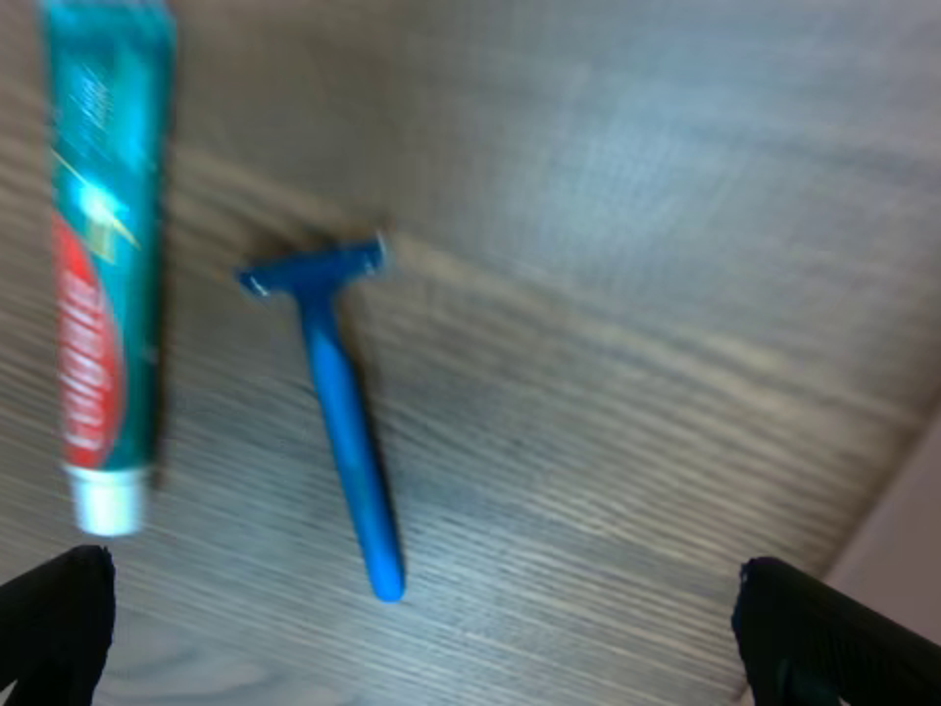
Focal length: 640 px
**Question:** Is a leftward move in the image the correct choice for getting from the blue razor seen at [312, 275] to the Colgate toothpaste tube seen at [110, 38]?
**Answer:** Yes

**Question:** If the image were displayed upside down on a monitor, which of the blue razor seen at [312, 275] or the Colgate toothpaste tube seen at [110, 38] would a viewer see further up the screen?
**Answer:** The blue razor

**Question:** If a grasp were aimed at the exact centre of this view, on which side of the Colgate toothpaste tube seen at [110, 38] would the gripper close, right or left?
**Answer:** Right

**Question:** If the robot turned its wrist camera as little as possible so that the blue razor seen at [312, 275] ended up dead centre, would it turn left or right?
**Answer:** Left

